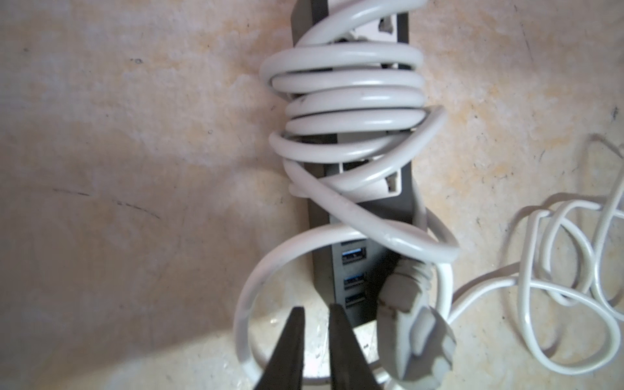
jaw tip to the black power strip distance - 2.8 cm
